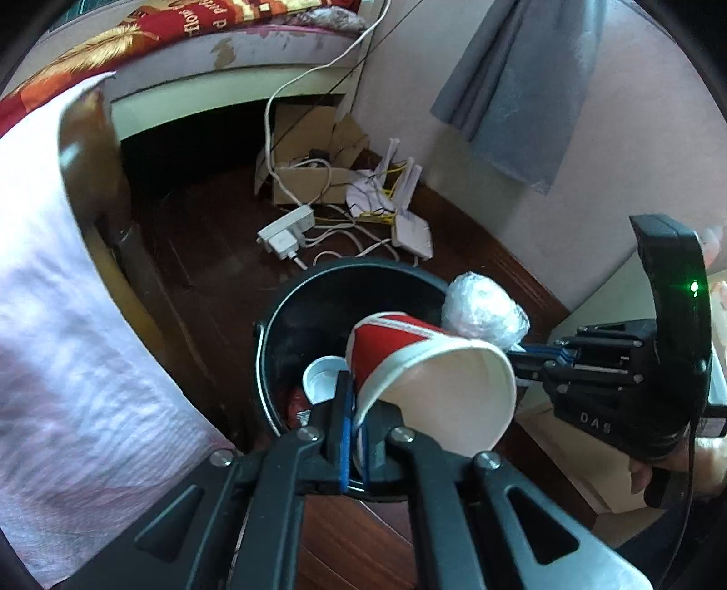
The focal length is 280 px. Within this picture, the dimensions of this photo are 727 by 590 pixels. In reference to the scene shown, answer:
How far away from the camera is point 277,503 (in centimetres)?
4.7

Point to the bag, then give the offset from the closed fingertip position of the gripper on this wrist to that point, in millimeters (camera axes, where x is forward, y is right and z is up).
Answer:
(481, 313), offset (20, 74, 32)

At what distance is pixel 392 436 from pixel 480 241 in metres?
0.782

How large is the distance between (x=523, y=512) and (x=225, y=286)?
0.574 m

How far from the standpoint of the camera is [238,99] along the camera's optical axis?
1.614ft

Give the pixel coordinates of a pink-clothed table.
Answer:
(59,317)

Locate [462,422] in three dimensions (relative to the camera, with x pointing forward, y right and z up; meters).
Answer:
(0.117, 0.051, -0.053)

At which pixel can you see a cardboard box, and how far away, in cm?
(309, 181), 64.2 cm

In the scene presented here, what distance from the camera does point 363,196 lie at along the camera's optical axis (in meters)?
0.724

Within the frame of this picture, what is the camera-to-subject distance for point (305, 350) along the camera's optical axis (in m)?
0.371

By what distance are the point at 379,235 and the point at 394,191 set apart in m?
0.162

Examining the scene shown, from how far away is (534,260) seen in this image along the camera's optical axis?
0.647 meters

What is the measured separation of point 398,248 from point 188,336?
1.681ft

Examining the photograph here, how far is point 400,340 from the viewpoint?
0.338 feet

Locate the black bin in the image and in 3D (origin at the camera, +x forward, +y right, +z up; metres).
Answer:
(291, 308), at (0.267, -0.063, 0.001)

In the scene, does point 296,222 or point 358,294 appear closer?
point 358,294

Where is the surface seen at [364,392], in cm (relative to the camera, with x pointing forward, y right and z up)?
(9.0, 0.3, -2.8)

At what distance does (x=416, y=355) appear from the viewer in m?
0.085

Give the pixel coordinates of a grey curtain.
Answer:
(522,90)

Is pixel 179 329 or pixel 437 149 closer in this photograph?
pixel 179 329

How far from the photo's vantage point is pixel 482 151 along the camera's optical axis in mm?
443

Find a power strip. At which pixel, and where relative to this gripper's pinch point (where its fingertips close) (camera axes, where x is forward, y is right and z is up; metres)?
(286, 231), offset (0.434, -0.146, 0.200)
